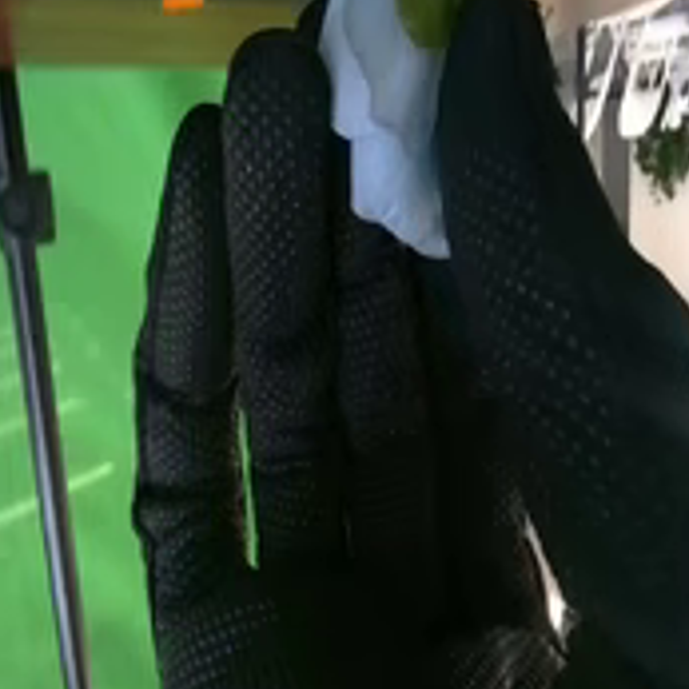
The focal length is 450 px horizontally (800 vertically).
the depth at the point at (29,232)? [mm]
About 328 millimeters
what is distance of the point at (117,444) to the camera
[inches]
About 43.2 inches
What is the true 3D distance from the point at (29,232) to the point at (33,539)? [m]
About 0.899 meters
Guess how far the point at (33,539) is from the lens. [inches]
About 40.7 inches
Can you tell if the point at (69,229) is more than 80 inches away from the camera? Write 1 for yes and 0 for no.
0
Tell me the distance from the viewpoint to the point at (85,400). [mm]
About 1042 millimeters
